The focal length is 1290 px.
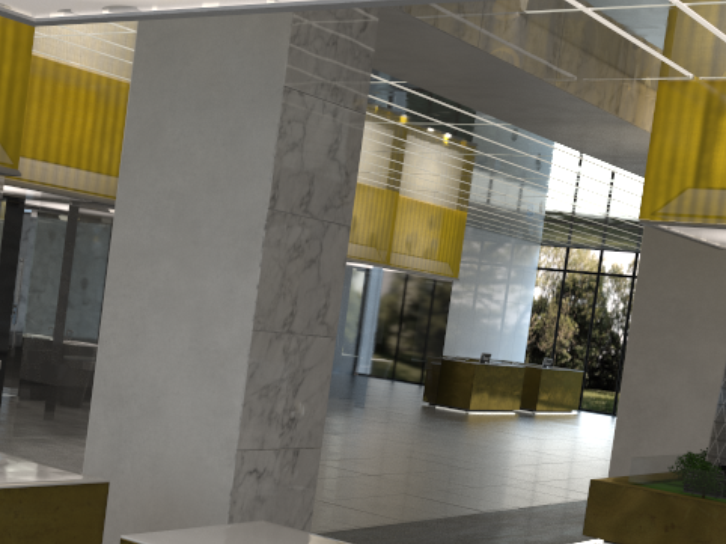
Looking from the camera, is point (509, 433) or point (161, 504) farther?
point (509, 433)

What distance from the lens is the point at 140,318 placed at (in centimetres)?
1126

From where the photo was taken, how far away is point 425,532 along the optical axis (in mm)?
16593

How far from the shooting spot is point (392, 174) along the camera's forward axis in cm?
3157

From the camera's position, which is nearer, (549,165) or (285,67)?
(285,67)

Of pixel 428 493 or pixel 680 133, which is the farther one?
pixel 428 493

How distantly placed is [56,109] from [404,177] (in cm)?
1366

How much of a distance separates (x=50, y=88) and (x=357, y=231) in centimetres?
1582

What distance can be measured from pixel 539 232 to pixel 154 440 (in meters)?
35.4

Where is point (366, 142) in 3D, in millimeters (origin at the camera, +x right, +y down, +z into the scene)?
(12, -2511, 26161)

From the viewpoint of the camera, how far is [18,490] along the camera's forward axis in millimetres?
8468

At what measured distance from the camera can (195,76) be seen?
36.7ft

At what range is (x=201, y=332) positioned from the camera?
35.9 feet

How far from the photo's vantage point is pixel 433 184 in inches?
1304

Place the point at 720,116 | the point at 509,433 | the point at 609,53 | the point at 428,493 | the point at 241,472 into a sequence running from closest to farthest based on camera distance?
1. the point at 241,472
2. the point at 609,53
3. the point at 720,116
4. the point at 428,493
5. the point at 509,433

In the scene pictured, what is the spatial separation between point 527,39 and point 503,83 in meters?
0.90

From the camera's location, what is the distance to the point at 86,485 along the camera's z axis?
9.10 metres

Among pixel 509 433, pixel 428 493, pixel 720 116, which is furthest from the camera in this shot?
pixel 509 433

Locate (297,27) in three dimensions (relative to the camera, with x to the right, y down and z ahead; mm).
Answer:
(-543, -1988, 10853)

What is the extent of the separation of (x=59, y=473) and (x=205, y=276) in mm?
2424

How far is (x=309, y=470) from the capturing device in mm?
11723

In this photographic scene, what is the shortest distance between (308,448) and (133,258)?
2291 mm

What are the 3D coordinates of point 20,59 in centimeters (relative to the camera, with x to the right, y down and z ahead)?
(-440, -282, 1655)
